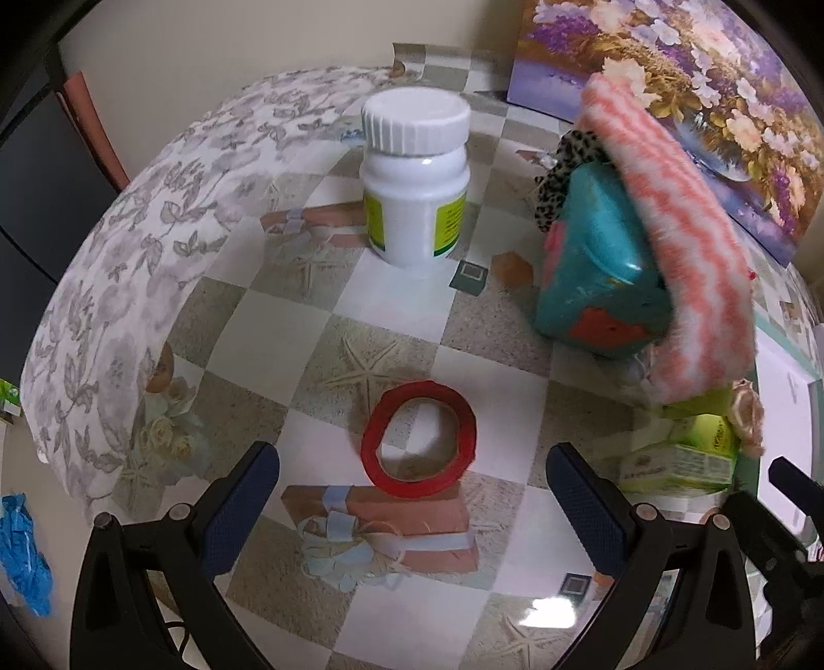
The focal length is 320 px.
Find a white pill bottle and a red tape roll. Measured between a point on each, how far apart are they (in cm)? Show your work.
White pill bottle: pixel (416, 129), depth ≈ 10.6 cm
Red tape roll: pixel (393, 399), depth ≈ 14.8 cm
Difference across the image ≈ 11.4 cm
Depth difference = 14.8 − 10.6 = 4.2 cm
Straight-line distance = √(difference across the image² + depth difference²) = √(11.4² + 4.2²) = 12.1 cm
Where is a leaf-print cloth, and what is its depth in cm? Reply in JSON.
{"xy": [161, 261], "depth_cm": 20.6}
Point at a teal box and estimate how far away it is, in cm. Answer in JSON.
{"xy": [605, 299], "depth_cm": 12.2}
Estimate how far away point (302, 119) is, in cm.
28.4
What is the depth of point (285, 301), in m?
0.19
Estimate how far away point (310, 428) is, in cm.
15.9
